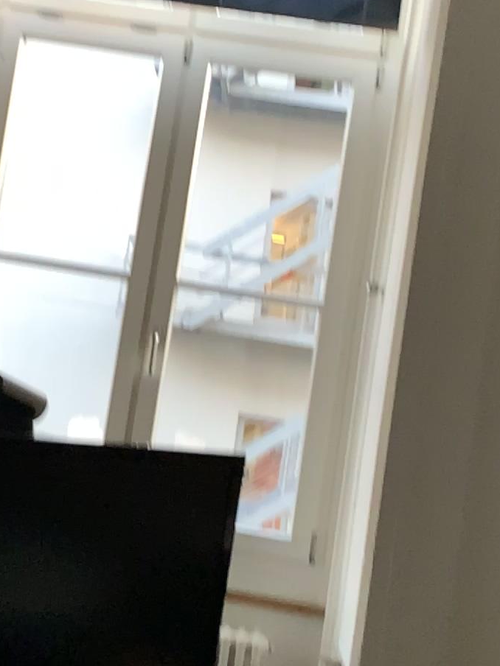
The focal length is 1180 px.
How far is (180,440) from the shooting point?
3758 mm

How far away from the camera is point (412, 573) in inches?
125

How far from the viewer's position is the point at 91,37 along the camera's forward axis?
145 inches

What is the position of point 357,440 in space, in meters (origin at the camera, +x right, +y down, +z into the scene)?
(0.31, 0.31, 3.51)

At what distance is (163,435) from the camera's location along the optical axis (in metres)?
3.74

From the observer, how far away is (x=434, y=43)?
3.27 m

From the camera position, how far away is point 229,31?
3577 mm

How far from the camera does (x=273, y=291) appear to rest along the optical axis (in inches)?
147

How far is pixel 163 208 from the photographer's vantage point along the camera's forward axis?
3.70 meters

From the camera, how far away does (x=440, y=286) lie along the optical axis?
3180mm
